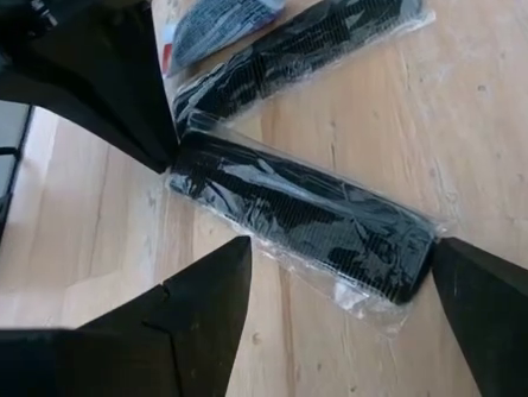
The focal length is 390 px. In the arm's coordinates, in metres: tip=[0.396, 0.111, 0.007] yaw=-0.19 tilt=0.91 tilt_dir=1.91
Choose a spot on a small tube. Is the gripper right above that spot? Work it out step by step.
Small tube: at (237, 6)
Going straight down, the gripper lands at: (348, 255)
Error right in the image ≈ -0.039 m
Error up in the image ≈ 0.107 m
Image right, in the arm's axes = (cos(yaw), sin(yaw)) = (cos(-0.19), sin(-0.19)) = (0.982, -0.189)
Image up, in the arm's axes = (-sin(yaw), cos(yaw)) = (0.189, 0.982)
Move = error right × image right + error up × image up = -0.039 × (0.982, -0.189) + 0.107 × (0.189, 0.982) = (-0.018, 0.112) m
New position = tip + move = (0.396, 0.111) + (-0.018, 0.112) = (0.378, 0.223) m
Distance to move = √((-0.018)² + 0.112²) = 0.113 m
Lined up (within 0.02 m)? 0.113 ≥ 0.02, so no
